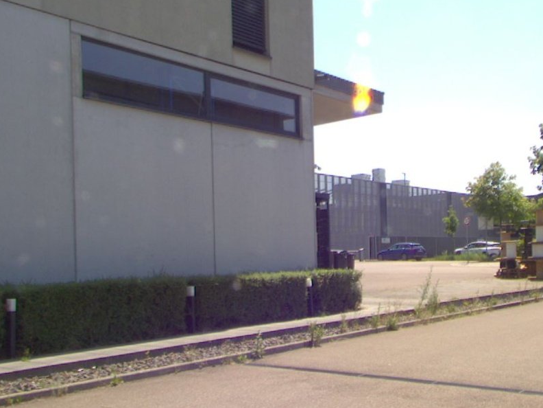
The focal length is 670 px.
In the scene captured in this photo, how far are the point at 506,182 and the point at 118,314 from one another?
41.9 meters

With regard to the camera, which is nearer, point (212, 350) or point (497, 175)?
point (212, 350)

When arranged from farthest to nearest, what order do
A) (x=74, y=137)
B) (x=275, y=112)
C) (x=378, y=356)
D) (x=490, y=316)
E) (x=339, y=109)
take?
(x=339, y=109) > (x=275, y=112) > (x=490, y=316) > (x=74, y=137) > (x=378, y=356)

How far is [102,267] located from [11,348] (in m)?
2.55

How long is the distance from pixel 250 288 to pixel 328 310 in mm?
2499

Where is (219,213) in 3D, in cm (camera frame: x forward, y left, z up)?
(1303, 98, -18)

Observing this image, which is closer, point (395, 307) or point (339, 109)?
point (395, 307)

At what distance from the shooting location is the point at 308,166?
15.1 meters

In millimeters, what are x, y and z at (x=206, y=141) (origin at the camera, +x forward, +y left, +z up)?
(12969, 1212, 1116)

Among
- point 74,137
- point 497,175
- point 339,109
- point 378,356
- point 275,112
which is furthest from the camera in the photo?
point 497,175

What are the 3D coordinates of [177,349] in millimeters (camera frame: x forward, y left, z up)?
(9302, 1274, -1922)

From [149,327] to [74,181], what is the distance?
8.30ft

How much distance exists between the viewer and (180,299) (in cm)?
1063

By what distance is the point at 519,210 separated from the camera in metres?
45.8

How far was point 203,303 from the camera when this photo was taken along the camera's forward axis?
11.0m

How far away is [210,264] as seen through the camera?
41.9ft

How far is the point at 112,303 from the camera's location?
9766mm

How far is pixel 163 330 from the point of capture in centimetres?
1058

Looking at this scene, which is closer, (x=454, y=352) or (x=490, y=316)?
(x=454, y=352)

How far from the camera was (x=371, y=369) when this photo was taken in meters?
8.22

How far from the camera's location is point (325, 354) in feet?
31.8

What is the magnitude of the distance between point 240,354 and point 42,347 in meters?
2.63

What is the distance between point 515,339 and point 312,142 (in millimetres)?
6584
